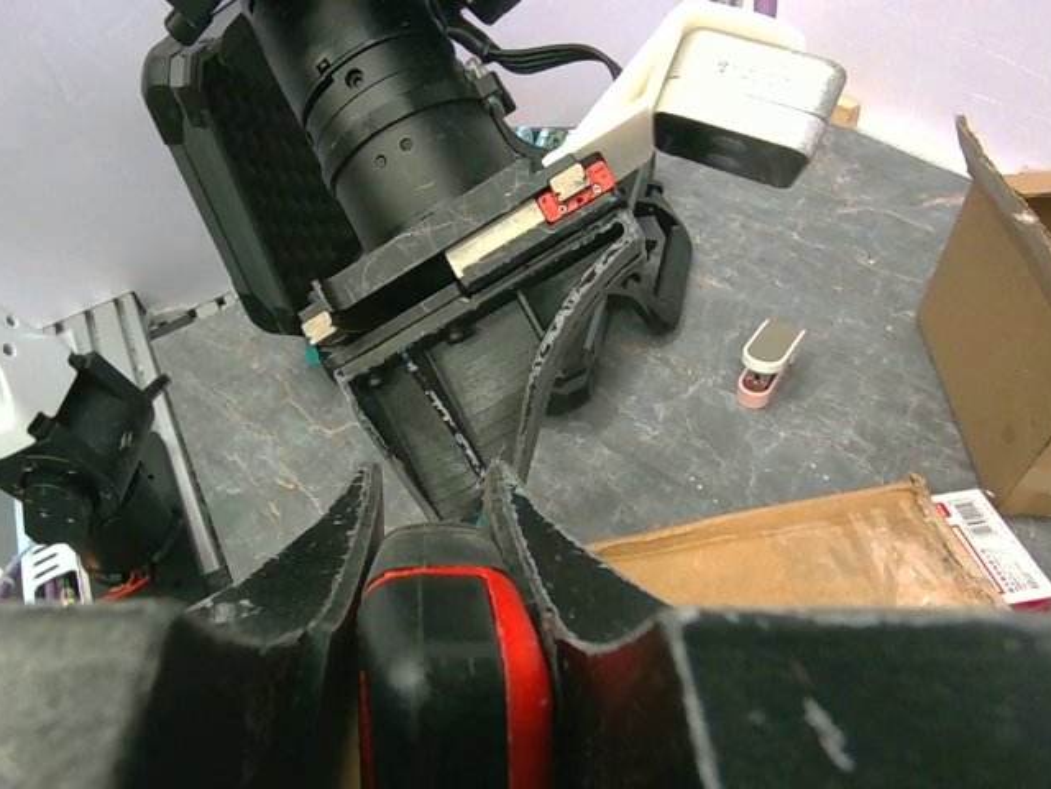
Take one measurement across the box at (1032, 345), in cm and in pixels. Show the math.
Real span ≈ 19.7 cm
Endpoints: (1032, 173), (1032, 513)
Span in the image = 513 - 173 = 340 px
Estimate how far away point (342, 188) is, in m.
0.222
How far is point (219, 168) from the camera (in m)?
0.426
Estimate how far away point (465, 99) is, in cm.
21.4
